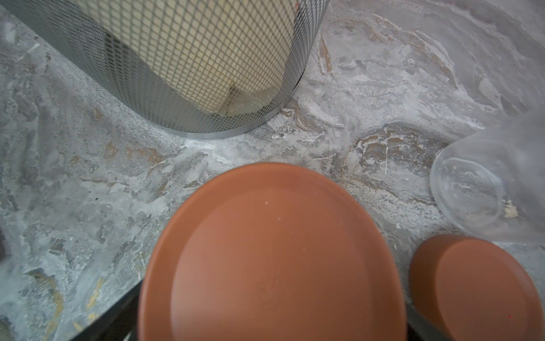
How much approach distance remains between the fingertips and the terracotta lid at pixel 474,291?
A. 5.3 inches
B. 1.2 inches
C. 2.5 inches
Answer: B. 1.2 inches
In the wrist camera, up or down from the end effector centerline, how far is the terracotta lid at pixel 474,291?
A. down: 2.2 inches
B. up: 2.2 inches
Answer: A. down: 2.2 inches
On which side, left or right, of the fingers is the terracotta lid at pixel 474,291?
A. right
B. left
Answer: A. right
